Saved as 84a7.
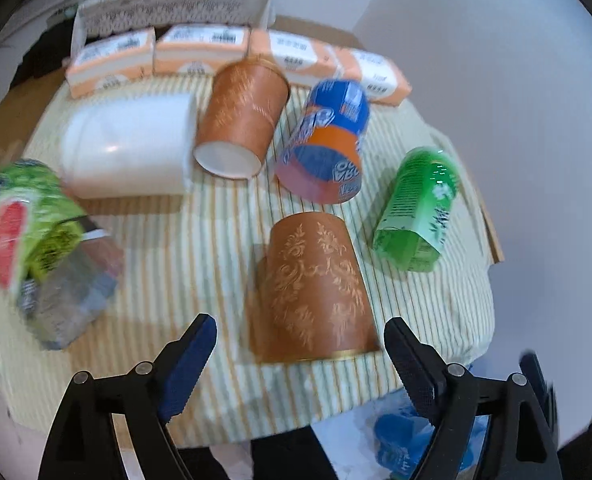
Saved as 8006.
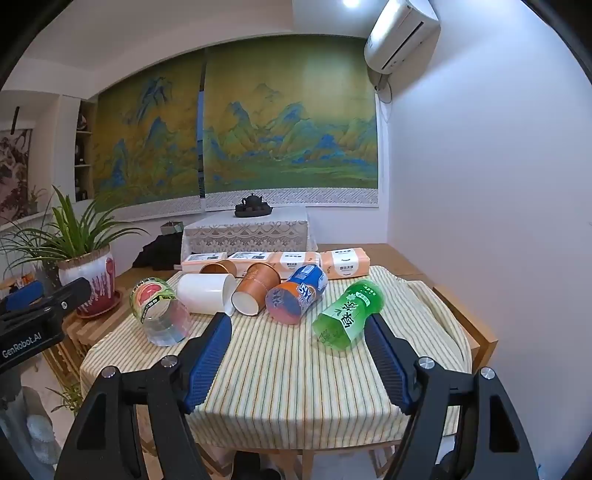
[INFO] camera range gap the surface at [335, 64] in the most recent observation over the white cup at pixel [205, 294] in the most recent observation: 1.084 metres
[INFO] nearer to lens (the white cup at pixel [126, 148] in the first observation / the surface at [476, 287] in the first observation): The white cup at pixel [126, 148] in the first observation
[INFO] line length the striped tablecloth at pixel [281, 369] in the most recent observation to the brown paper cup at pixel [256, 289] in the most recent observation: 0.152 metres
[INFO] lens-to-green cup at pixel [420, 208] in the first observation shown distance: 0.177 metres
